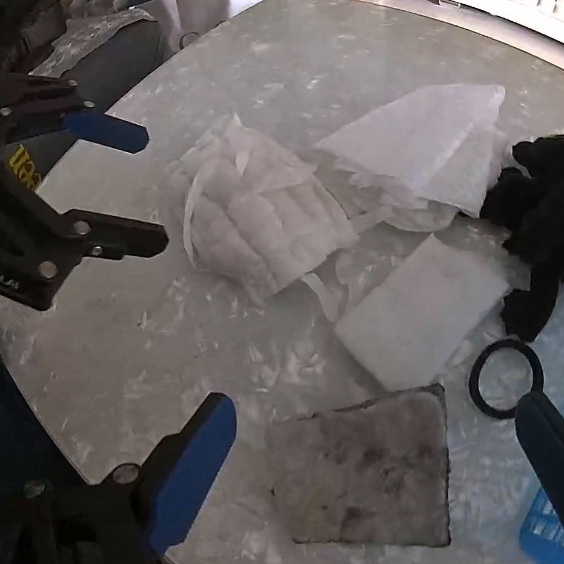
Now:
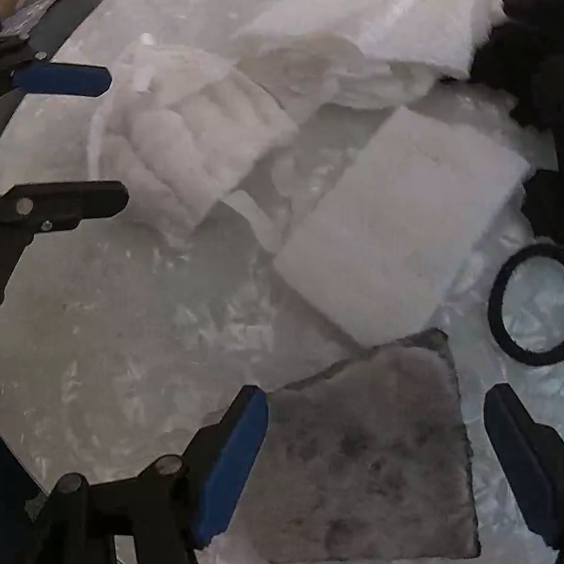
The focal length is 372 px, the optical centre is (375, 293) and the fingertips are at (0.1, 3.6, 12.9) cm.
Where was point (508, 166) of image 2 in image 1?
[495, 284]
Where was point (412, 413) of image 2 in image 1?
[416, 436]
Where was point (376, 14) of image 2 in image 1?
[425, 164]
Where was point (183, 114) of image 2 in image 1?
[274, 204]
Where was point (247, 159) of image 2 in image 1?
[322, 251]
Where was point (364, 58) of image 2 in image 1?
[413, 196]
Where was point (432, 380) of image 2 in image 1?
[433, 415]
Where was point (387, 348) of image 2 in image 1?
[405, 392]
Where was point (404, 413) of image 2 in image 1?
[411, 436]
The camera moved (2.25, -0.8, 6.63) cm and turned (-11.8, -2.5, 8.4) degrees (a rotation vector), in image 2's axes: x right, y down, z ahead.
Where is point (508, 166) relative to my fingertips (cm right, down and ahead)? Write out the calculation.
Same point in image 1: (495, 284)
Lens distortion: too large to triangulate
Estimated depth ≈ 13.7 cm
Right of the camera ≈ 5.4 cm
Down from the camera ≈ -5.1 cm
From the fingertips = (right, down, depth) − fingertips = (5.4, -5.1, 13.7) − (0.1, 3.6, 12.9) = (5.3, -8.7, 0.8) cm
Between the fingers? no
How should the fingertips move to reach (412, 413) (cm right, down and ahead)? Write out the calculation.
Same point in image 1: (416, 436)
Lens distortion: too large to triangulate
Estimated depth ≈ 11.6 cm
Right of the camera ≈ 1.2 cm
Down from the camera ≈ 3.9 cm
From the fingertips = (right, down, depth) − fingertips = (1.2, 3.9, 11.6) − (0.1, 3.6, 12.9) = (1.1, 0.3, -1.3) cm
Between the fingers? yes
